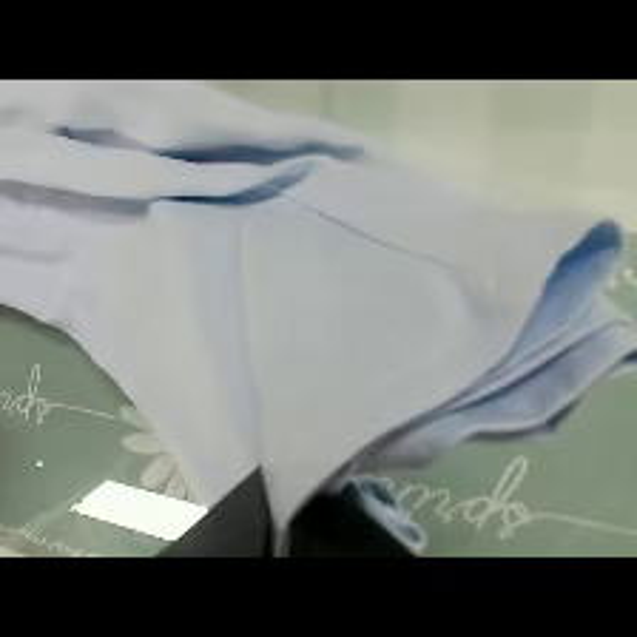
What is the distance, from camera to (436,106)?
294 mm

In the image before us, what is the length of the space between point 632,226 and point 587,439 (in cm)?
9.6

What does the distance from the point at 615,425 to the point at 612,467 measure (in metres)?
0.020

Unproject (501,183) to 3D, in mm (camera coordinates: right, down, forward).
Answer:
(100, -76, 291)

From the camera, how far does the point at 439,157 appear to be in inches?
11.88

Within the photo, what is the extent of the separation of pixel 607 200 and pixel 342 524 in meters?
0.203

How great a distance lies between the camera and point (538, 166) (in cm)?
28.1

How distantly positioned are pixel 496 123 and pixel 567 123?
0.029 metres

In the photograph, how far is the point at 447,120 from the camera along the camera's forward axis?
0.964 feet

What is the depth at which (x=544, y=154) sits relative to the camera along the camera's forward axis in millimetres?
278

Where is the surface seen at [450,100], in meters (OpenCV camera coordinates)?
(0.077, -0.113, 0.291)

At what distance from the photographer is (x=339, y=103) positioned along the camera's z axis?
31.6cm

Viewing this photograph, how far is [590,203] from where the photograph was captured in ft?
0.906

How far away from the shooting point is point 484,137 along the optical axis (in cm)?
28.8

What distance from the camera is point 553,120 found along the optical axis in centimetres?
27.3

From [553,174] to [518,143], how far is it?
0.020 m

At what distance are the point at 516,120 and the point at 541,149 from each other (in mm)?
16

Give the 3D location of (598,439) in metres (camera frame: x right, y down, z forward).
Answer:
(0.146, 0.039, 0.297)
